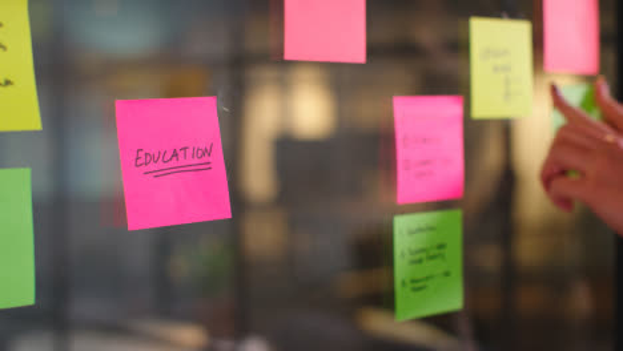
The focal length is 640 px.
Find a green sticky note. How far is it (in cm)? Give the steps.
Position in the image: (427, 263)
Opposite edges: (422, 317), (433, 212)
Apparent size = √((433 − 422)² + (317 − 212)²) = 106 px
True size ≈ 7.7 cm
Distance from the camera = focal length × true size / apparent size = 640 × 7.7 / 106 = 46.5 cm
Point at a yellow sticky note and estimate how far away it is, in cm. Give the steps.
Position in the image: (501, 68)
Opposite edges: (499, 19), (502, 117)
Apparent size = √((502 − 499)² + (117 − 19)²) = 98 px
True size ≈ 7.4 cm
Distance from the camera = focal length × true size / apparent size = 640 × 7.4 / 98 = 48.3 cm
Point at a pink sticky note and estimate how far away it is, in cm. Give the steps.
Position in the image: (172, 161)
Opposite edges: (160, 99), (184, 222)
Apparent size = √((184 − 160)² + (222 − 99)²) = 125 px
True size ≈ 7.6 cm
Distance from the camera = focal length × true size / apparent size = 640 × 7.6 / 125 = 38.9 cm
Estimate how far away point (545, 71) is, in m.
0.510
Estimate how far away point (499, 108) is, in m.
0.491
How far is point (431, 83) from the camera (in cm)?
48.0
